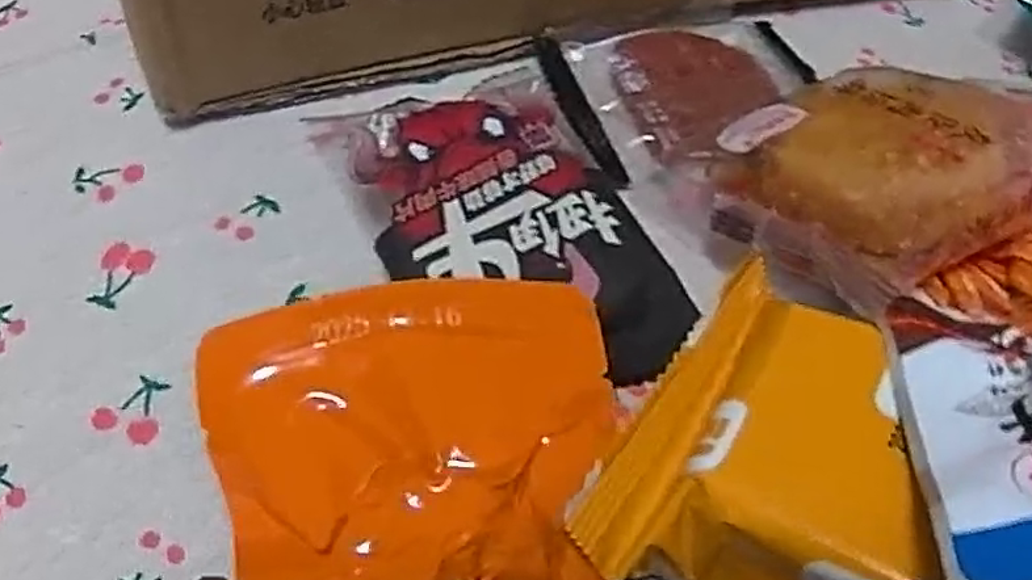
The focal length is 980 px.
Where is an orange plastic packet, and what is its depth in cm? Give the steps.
Pixel: (399, 442)
Endpoints: (234, 574), (594, 574)
Apparent size = 594 - 234 = 360 px
Actual size ≈ 6.0 cm
Distance = focal length * actual size / apparent size = 980 * 6.0 / 360 = 16.3 cm
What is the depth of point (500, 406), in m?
0.167
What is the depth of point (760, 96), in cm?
23.1
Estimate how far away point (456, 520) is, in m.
0.155
